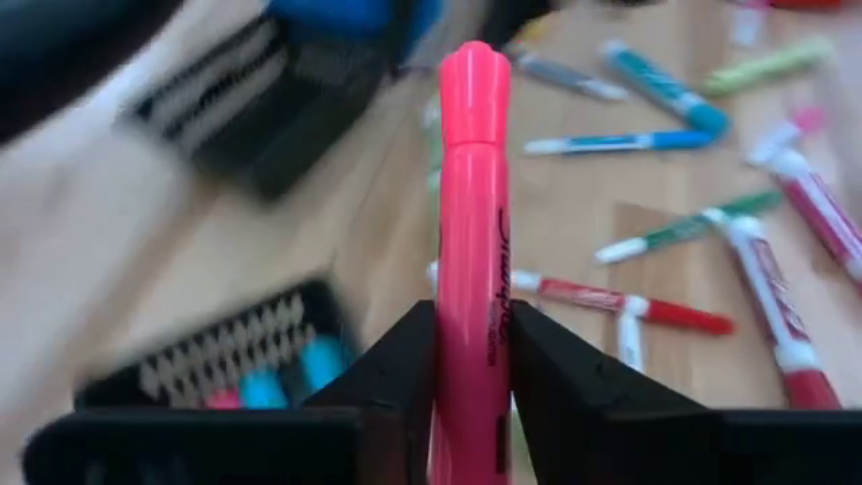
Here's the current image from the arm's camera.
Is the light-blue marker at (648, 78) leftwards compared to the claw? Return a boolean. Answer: False
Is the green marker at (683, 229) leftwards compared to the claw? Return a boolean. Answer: False
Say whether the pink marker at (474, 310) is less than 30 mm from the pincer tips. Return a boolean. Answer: True
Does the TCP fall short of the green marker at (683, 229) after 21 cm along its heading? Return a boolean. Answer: False
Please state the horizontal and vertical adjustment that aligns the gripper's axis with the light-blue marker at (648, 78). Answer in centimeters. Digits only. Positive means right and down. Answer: (16.0, -6.3)
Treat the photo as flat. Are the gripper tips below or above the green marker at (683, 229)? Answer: Below
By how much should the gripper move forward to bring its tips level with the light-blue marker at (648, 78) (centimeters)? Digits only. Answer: 27.5
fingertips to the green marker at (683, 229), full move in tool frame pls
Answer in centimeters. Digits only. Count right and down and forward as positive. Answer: (14.6, 2.7, 16.3)
